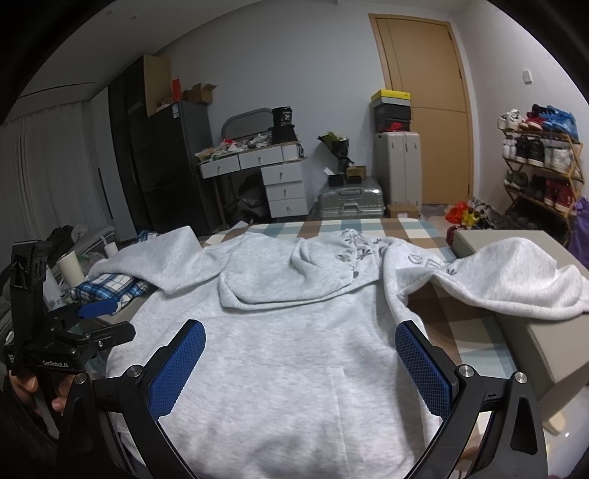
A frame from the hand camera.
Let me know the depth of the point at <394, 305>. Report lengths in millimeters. 289 millimeters.
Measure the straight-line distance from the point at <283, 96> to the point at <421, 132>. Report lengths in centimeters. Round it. 133 centimeters.
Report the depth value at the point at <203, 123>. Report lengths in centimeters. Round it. 182 centimeters.
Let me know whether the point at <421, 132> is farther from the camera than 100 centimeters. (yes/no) Yes.
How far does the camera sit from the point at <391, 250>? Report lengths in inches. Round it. 16 inches.
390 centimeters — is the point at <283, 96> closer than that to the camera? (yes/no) Yes.
